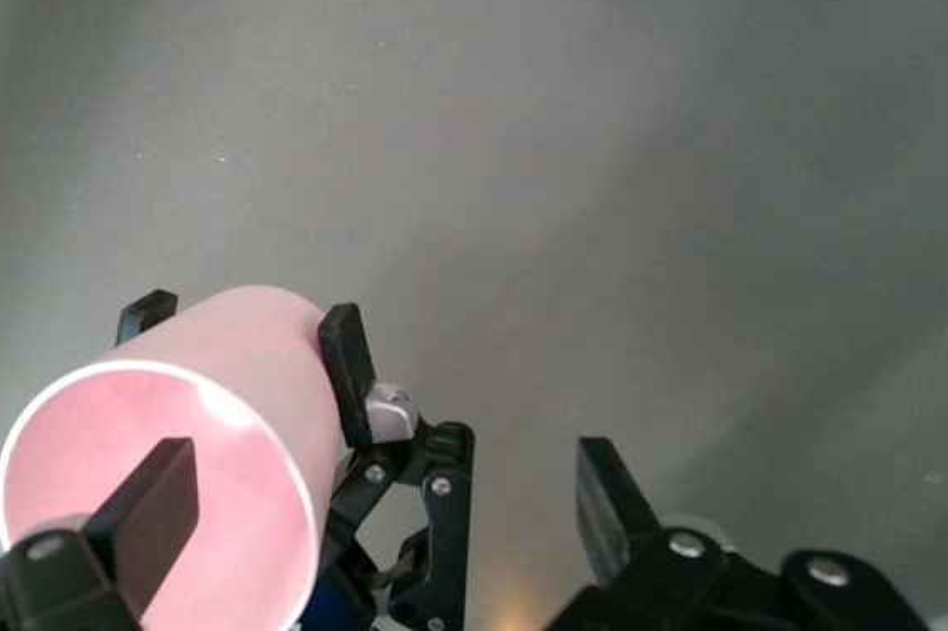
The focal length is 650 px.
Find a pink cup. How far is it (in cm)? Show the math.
Location: (228, 375)
Edge pixels: (0, 458), (335, 458)
Apparent size = 335 - 0 = 335 px
Physical size ≈ 10.3 cm
Distance = focal length × physical size / apparent size = 650 × 10.3 / 335 = 20.0 cm
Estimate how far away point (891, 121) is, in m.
0.458
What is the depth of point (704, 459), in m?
0.629
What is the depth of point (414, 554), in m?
0.300
